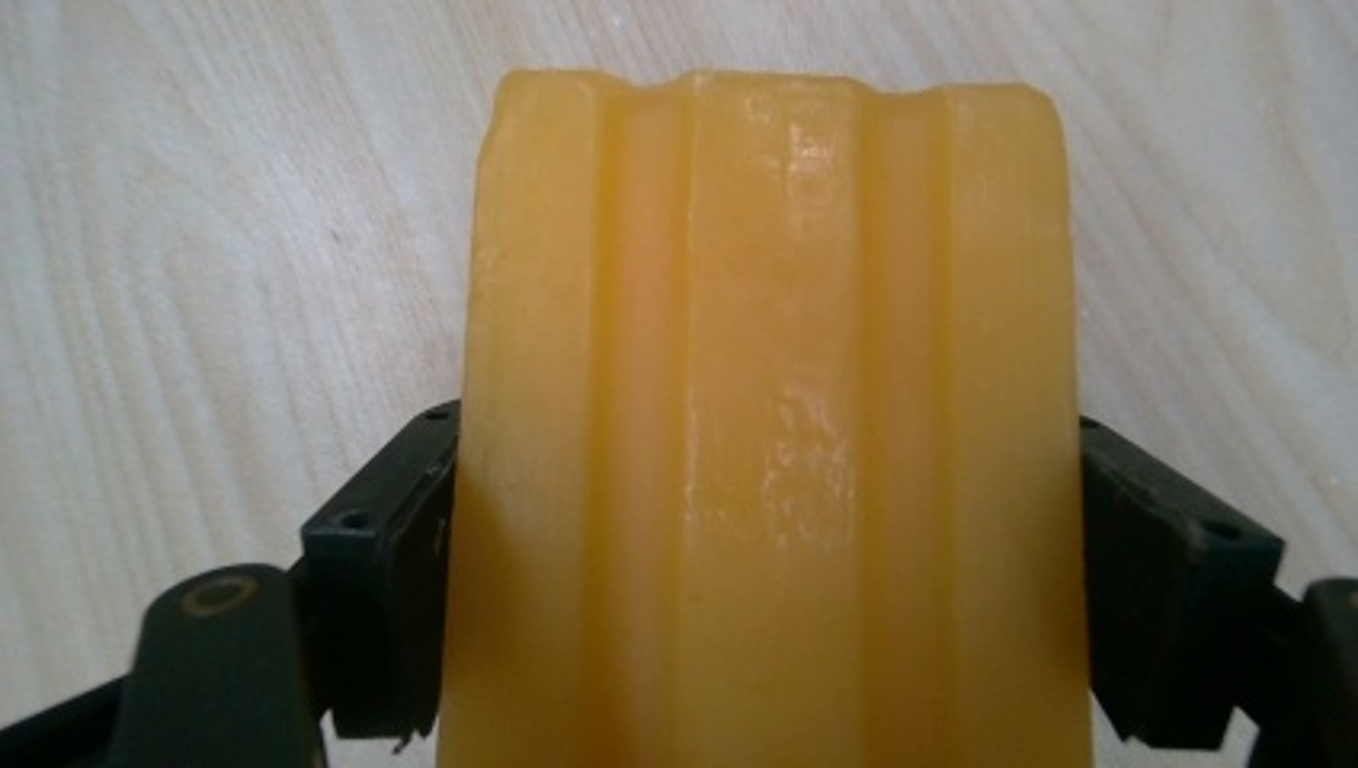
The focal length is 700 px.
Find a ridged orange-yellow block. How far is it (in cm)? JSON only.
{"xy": [767, 526], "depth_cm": 7.2}
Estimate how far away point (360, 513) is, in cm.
6.5
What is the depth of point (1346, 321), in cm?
11.5
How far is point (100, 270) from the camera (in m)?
0.115
